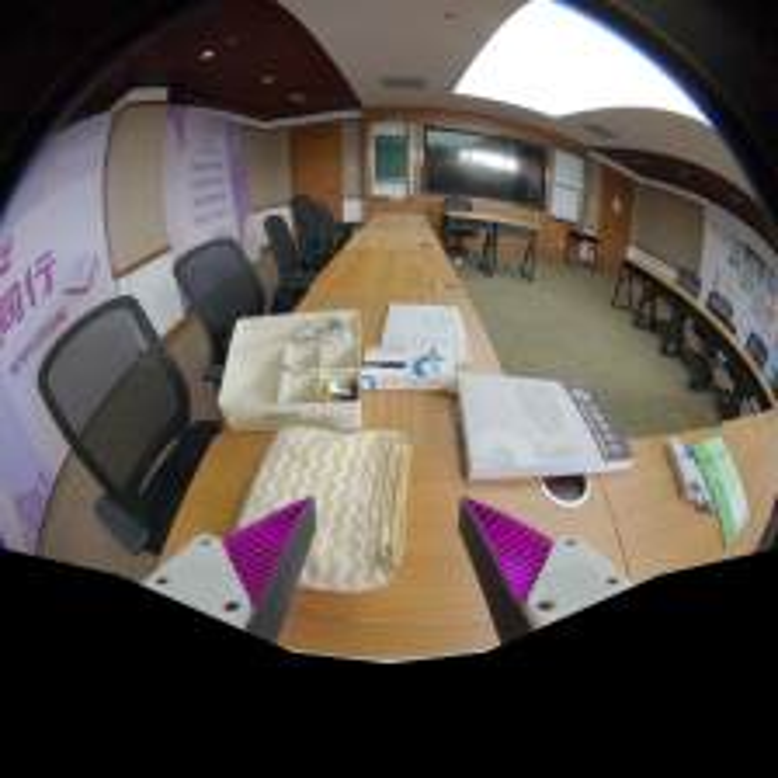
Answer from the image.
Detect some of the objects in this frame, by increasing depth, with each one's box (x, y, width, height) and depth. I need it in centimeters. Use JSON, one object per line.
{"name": "yellow striped cloth", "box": [236, 427, 174, 163], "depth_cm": 29.5}
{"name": "thick white book", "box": [458, 372, 174, 107], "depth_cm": 41.6}
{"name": "white organizer box", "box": [219, 309, 142, 122], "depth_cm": 47.4}
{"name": "white paper", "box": [382, 306, 90, 59], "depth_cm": 67.3}
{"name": "black mesh chair", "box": [174, 236, 93, 150], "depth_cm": 104.8}
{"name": "black mesh chair", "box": [264, 215, 52, 98], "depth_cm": 153.1}
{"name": "black mesh chair", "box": [288, 194, 49, 77], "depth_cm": 219.9}
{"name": "black mesh chair", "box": [313, 201, 48, 46], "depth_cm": 230.6}
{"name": "wooden door", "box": [288, 122, 56, 97], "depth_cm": 384.4}
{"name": "black mesh chair", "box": [445, 194, 34, 66], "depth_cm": 388.8}
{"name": "large black screen", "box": [424, 129, 121, 79], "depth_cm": 394.2}
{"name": "white board", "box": [549, 184, 31, 38], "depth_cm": 420.1}

